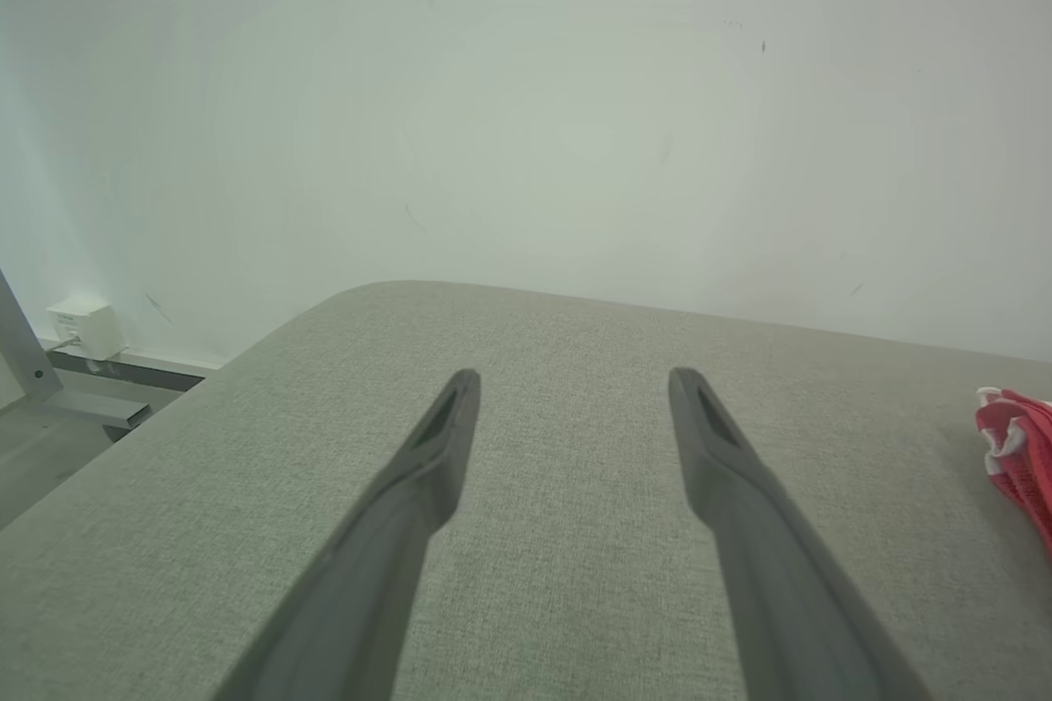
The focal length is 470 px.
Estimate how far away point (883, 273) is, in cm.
58.0
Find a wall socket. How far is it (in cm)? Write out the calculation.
Pixel: (85, 317)
Endpoints: (74, 297), (101, 359)
Apparent size = sqrt((101 - 74)^2 + (359 - 297)^2) = 68 px
Physical size ≈ 11.3 cm
Depth = focal length * physical size / apparent size = 470 * 11.3 / 68 = 78.1 cm
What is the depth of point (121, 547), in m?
0.214
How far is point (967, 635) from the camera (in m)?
0.196
